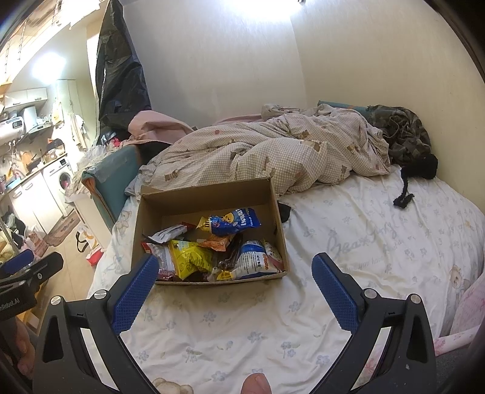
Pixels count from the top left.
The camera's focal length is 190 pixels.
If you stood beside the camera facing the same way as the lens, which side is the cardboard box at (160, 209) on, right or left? left
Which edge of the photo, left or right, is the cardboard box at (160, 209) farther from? right
